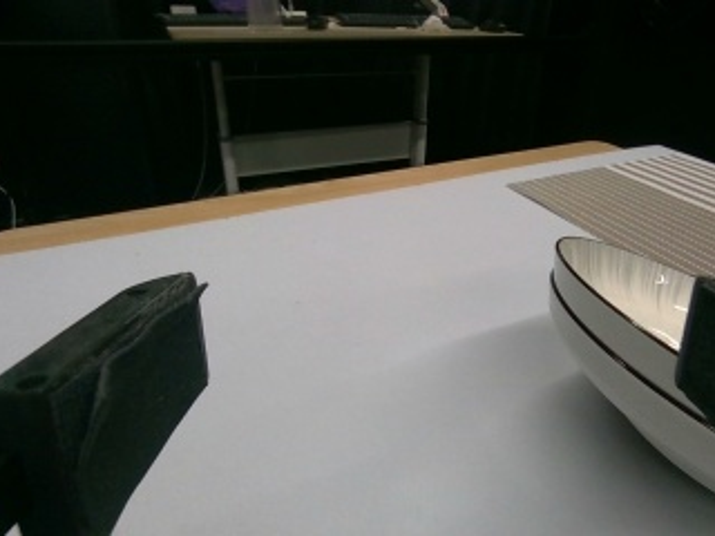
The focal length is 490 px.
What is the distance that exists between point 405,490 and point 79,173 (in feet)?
5.42

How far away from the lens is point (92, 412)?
6.1 centimetres

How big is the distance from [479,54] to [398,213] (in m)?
1.00

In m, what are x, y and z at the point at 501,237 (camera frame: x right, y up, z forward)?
(0.128, 0.027, 0.420)

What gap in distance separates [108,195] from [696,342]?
1747 mm

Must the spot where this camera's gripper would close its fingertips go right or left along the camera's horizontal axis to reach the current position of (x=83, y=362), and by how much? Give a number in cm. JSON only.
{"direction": "left", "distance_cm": 5.2}

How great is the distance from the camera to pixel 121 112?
1491 mm

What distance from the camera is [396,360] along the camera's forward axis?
0.29 meters

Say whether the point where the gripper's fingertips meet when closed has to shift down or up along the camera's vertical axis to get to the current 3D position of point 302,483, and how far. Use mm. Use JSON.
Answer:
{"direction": "down", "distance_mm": 88}

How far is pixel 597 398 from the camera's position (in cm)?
25.8

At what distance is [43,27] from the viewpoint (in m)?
1.31

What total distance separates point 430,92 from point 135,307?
1.92 metres

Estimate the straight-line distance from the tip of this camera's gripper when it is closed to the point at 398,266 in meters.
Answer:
0.27

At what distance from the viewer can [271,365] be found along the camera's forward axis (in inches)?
11.22

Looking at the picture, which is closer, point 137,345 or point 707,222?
point 137,345

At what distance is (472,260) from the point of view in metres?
0.39

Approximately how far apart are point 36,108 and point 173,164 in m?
0.39

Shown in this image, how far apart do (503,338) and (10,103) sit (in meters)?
1.69

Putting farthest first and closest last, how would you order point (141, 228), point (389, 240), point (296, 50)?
1. point (296, 50)
2. point (141, 228)
3. point (389, 240)

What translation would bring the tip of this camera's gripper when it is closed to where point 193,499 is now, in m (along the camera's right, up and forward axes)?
(-0.088, -0.091, 0.099)

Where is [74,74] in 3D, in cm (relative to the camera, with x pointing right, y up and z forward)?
(-80.6, 55.4, 144.6)

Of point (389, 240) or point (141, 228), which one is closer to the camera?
point (389, 240)

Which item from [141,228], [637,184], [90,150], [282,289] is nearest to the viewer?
[282,289]

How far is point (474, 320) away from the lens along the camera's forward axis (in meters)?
0.32

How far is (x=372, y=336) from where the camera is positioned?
307mm

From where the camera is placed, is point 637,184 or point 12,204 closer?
point 637,184

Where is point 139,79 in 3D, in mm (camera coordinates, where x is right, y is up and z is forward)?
(-642, 561, 1484)
